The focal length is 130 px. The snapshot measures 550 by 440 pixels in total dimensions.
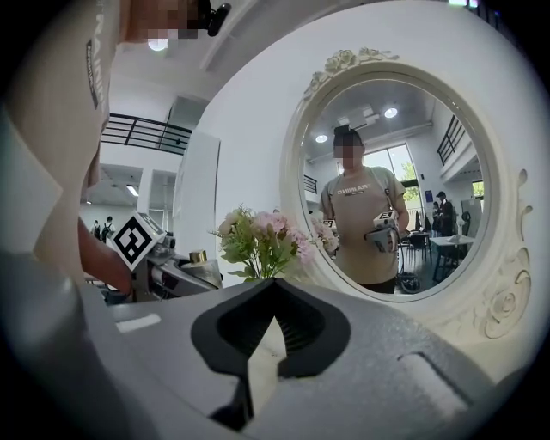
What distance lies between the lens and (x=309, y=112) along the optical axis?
31.2 cm

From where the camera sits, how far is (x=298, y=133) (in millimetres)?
336

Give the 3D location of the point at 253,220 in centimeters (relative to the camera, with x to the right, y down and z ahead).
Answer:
(-5.0, 0.4, 28.2)

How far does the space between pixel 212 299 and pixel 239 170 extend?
2.176ft

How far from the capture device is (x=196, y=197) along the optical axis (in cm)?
83.3

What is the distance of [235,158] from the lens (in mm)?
678

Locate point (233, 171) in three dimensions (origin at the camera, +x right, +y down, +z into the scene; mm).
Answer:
(-242, -269, 698)

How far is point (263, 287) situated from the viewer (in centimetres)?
8.8

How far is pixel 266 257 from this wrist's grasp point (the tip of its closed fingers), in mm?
185

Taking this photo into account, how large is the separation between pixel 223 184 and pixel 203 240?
416 mm

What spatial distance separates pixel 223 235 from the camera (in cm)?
30.2

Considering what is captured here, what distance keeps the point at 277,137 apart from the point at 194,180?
71.6 centimetres

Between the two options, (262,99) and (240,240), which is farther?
(262,99)

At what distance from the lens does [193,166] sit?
2.701ft

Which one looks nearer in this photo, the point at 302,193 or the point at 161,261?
the point at 161,261

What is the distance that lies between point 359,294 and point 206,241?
3.038 feet

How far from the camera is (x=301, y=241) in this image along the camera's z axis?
0.259m

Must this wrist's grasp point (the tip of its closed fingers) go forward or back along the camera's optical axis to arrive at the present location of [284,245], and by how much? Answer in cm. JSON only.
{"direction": "forward", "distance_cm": 15.2}

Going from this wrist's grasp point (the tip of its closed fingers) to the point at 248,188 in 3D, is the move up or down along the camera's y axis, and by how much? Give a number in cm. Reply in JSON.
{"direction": "up", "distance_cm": 18.6}

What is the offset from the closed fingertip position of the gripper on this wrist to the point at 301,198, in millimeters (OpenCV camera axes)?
(78, -110, 249)

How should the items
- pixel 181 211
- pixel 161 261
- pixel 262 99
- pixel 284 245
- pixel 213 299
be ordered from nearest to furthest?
pixel 213 299 < pixel 161 261 < pixel 284 245 < pixel 262 99 < pixel 181 211

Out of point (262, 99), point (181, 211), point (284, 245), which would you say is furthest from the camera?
point (181, 211)

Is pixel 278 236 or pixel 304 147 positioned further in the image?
pixel 304 147

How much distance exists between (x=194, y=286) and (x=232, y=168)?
0.694 m

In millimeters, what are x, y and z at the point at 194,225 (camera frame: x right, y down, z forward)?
(-559, 49, 811)

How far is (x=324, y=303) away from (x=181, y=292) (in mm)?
189

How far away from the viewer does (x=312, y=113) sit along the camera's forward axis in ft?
1.034
